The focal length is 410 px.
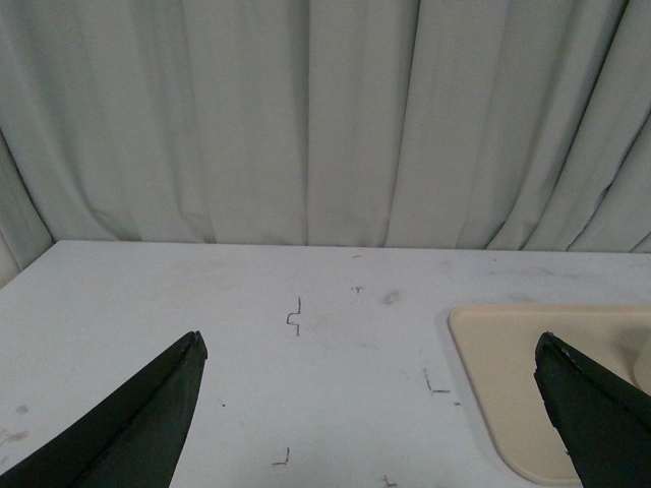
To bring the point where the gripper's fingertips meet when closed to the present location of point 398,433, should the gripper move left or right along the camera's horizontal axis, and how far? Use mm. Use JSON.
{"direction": "right", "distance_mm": 56}

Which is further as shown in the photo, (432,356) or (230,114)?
(230,114)

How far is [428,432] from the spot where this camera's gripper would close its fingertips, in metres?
0.305

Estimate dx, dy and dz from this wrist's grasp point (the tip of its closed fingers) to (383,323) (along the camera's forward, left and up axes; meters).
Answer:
(0.381, -0.061, -0.066)

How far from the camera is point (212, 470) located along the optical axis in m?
0.327

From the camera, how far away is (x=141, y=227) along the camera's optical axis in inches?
23.92

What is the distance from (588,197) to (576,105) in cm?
13.8

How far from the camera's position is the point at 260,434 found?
35.5 centimetres

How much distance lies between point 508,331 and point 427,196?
0.669 ft

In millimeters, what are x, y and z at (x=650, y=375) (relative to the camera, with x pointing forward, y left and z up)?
(401, -324, -125)

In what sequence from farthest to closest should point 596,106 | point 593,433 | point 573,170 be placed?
point 573,170, point 596,106, point 593,433

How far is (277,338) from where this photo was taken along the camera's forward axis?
0.459 m

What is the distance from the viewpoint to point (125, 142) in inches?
20.31

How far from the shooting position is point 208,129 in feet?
1.644

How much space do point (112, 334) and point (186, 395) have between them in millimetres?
433

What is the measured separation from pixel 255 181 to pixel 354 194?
135mm

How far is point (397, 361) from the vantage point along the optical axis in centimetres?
43.1

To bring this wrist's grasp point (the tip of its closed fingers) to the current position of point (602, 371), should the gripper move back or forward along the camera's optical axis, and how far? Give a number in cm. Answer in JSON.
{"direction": "back", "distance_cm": 1.8}

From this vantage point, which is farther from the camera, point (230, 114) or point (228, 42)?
point (230, 114)

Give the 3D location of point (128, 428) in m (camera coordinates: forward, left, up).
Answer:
(0.068, 0.033, -0.030)

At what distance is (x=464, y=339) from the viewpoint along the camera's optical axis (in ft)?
1.510

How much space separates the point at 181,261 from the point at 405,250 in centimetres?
33.4

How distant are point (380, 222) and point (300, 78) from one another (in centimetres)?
22.8

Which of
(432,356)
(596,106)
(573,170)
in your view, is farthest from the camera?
(573,170)

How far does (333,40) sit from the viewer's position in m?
0.442

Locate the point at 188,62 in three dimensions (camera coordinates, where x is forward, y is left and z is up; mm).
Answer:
(470, 159, 219)

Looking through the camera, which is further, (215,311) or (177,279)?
(177,279)
